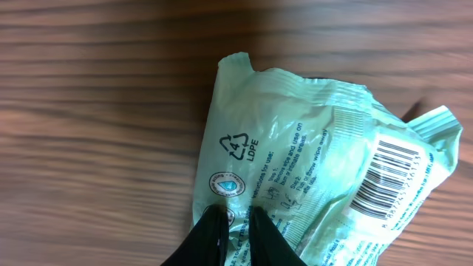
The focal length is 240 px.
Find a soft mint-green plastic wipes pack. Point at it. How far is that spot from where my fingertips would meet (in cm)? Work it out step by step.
Where the fingertips would meet: pixel (235, 218), depth ≈ 9.5 cm
Soft mint-green plastic wipes pack: pixel (311, 155), depth ≈ 8.0 cm
Ahead = object depth - fingertip depth = 8.0 - 9.5 = -1.5 cm
Right of the fingertips ≈ 2.6 cm
Down from the fingertips ≈ -2.6 cm
Straight-line distance = sqrt(ahead^2 + right^2 + down^2) = sqrt((-1.5)^2 + 2.6^2 + (-2.6)^2) = 4.0 cm
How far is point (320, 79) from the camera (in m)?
0.083
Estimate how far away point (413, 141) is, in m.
0.081
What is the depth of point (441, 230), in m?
0.111
